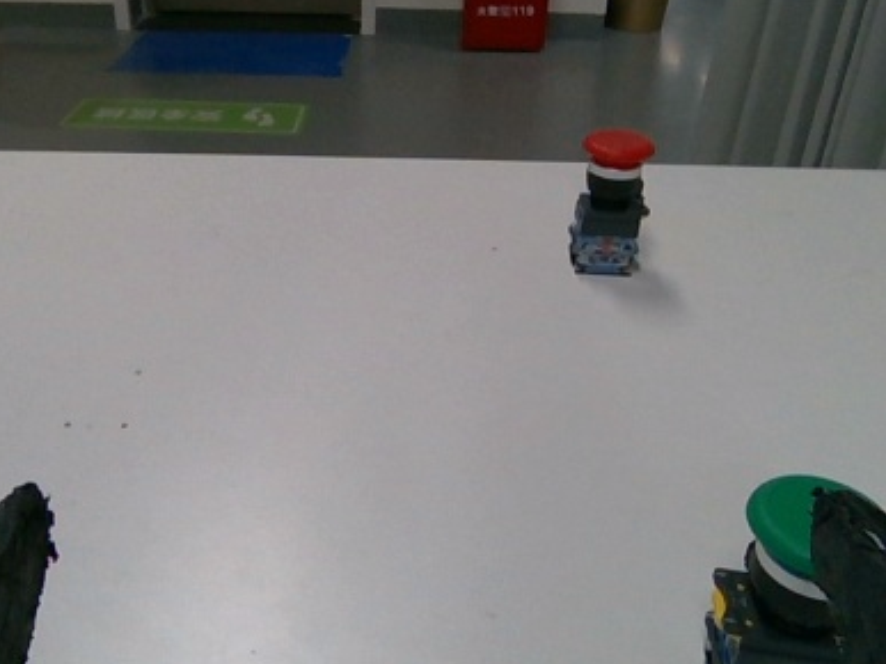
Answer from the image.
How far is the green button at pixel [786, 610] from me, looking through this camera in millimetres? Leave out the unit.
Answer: 245
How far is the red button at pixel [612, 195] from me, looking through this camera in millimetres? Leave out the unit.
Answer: 489
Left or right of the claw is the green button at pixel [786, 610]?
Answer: right
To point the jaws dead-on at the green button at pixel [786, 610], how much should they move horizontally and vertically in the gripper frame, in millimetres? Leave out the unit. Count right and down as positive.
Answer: (112, 123)
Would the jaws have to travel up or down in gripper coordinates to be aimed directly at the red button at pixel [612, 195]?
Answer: down
